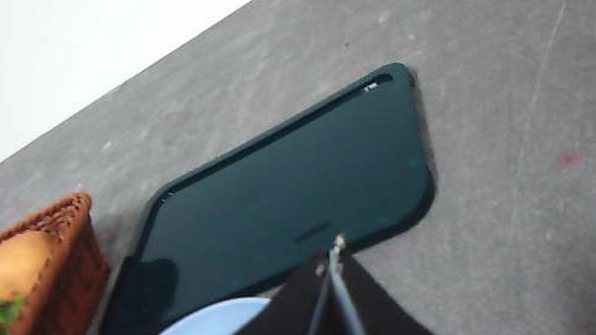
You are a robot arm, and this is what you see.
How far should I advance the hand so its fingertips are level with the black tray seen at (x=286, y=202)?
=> 23.4 centimetres.
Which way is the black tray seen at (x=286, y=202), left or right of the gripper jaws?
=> Left.
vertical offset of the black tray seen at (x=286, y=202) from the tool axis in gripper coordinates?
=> 9.2 centimetres down.
